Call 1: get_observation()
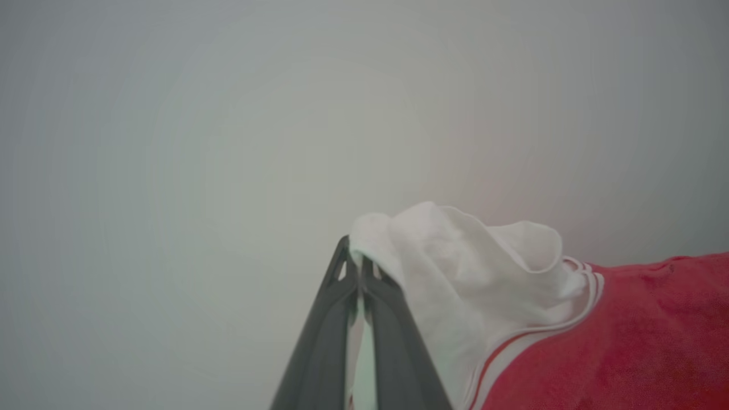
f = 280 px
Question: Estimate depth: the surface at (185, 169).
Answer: Around 25.2 centimeters

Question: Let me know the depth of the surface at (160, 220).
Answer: Around 25.5 centimeters

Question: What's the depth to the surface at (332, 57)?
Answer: Around 24.9 centimeters

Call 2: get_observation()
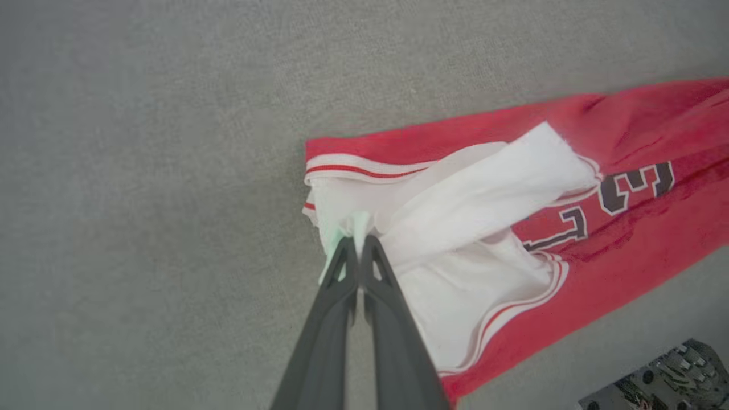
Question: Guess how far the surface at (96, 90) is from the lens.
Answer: Around 19.5 centimeters

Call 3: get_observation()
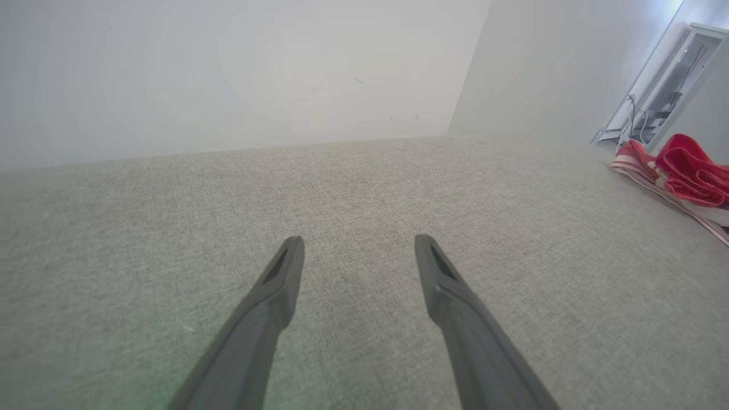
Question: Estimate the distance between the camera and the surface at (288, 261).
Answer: Around 8.7 centimeters

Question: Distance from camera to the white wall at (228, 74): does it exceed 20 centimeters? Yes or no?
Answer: Yes

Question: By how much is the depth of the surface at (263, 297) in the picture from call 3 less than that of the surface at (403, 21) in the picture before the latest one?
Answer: 14.1 centimeters

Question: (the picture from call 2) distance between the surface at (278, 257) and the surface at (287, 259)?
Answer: Around 0.6 centimeters

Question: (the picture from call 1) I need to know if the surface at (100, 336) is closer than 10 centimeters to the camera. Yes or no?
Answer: No

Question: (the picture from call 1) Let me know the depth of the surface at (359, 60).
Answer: Around 25.1 centimeters

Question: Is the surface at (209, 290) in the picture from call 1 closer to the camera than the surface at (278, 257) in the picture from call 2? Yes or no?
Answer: No

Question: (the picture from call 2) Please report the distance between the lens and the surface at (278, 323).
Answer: Around 19.5 centimeters

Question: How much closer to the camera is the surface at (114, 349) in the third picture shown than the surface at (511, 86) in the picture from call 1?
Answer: 16.4 centimeters

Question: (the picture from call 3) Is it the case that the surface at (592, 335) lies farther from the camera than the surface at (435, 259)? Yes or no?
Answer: Yes

